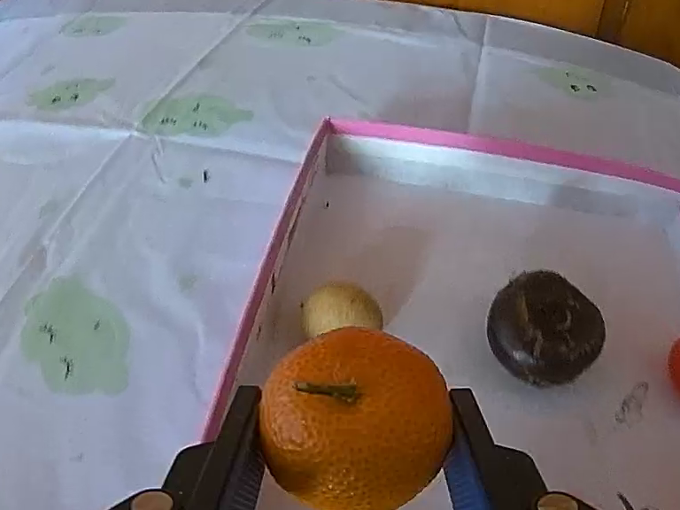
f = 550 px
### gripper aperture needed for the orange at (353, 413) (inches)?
Roughly 1.4 in

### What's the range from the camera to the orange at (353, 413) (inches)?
Roughly 3.7 in

